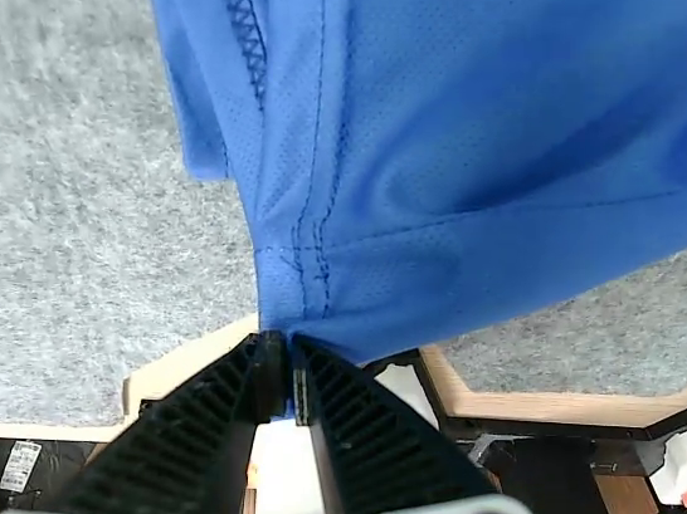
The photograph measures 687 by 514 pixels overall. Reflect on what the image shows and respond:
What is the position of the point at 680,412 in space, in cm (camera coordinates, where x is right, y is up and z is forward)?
(15.7, -7.3, 27.9)

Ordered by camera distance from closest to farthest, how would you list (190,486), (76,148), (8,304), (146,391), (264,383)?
(190,486)
(264,383)
(76,148)
(8,304)
(146,391)

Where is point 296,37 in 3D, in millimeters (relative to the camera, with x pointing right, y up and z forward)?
(-10, 46, 119)

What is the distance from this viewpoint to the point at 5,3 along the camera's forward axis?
0.131 meters

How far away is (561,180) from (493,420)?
155mm

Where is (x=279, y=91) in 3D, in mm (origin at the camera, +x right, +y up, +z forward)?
(-14, 36, 124)

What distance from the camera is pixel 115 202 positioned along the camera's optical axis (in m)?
0.172

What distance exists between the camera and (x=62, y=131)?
155 millimetres

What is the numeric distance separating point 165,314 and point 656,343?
197mm

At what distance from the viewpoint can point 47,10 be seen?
13.3 centimetres

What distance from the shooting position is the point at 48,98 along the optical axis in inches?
5.84

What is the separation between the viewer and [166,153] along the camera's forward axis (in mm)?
162

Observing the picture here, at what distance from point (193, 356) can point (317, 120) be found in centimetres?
13.4

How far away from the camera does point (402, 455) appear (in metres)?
0.092

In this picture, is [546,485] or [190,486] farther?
[546,485]

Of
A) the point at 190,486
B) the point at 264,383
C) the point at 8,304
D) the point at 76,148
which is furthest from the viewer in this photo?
the point at 8,304

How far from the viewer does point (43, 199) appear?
0.171 m

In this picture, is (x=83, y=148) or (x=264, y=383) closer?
(x=264, y=383)

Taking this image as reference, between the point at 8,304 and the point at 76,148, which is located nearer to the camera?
the point at 76,148

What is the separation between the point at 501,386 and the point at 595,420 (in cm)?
6.0

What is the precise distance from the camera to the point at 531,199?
0.157 meters

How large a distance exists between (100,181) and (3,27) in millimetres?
48

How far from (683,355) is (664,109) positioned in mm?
146
